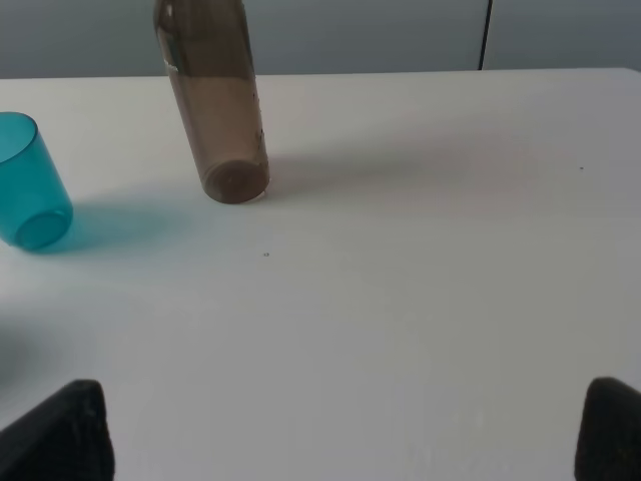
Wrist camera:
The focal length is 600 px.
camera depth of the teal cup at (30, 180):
432 mm
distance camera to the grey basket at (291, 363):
No grey basket in this image
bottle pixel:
(212, 100)
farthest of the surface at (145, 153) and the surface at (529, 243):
The surface at (145, 153)
